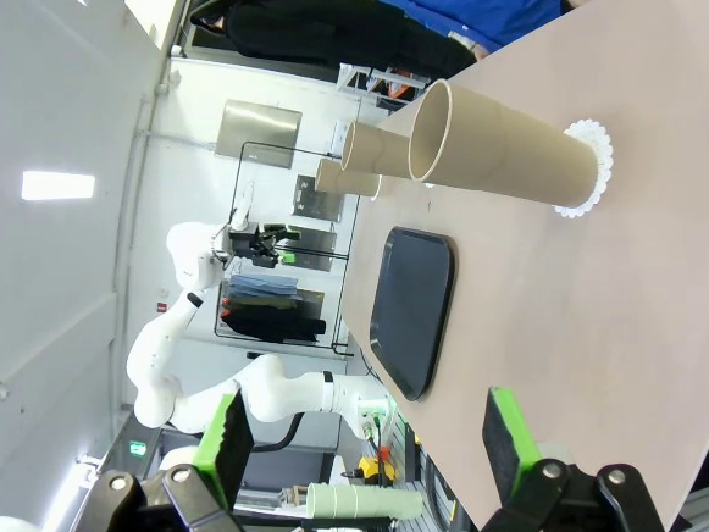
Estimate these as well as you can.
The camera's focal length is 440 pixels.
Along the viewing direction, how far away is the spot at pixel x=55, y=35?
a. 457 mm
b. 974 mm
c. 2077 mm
c

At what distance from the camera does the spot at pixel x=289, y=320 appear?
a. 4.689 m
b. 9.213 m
a

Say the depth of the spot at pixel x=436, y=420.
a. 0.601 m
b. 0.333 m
a

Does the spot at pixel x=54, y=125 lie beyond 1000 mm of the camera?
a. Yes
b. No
a

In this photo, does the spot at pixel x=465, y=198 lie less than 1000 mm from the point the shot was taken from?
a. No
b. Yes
b

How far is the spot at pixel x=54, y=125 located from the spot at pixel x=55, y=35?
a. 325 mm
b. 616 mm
b

